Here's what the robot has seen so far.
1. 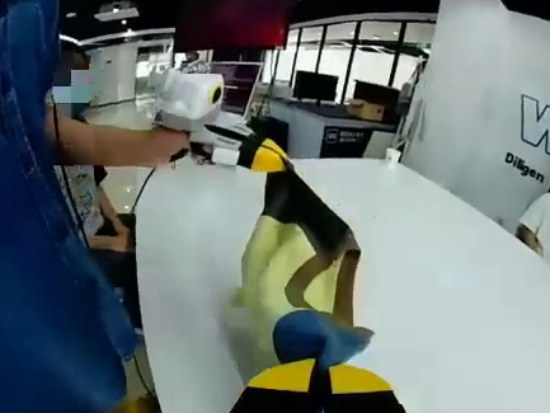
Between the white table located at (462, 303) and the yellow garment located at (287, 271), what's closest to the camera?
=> yellow garment
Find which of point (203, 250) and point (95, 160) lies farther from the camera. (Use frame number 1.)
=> point (203, 250)
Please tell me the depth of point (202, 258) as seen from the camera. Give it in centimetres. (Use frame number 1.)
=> 50.2
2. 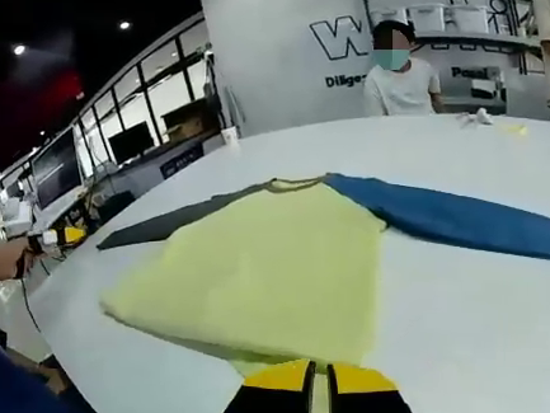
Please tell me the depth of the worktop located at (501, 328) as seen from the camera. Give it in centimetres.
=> 13.7
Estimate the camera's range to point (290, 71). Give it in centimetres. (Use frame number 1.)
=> 557.6
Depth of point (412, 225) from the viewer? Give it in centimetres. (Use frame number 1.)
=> 70.7
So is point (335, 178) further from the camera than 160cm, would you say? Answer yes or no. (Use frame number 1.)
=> no
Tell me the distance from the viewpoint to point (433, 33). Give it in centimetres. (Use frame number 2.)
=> 147.7
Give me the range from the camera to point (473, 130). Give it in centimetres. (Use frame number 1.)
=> 211.2
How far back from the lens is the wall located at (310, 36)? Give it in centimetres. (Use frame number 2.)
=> 238.3
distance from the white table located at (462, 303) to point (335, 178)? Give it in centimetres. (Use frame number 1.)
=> 61.5
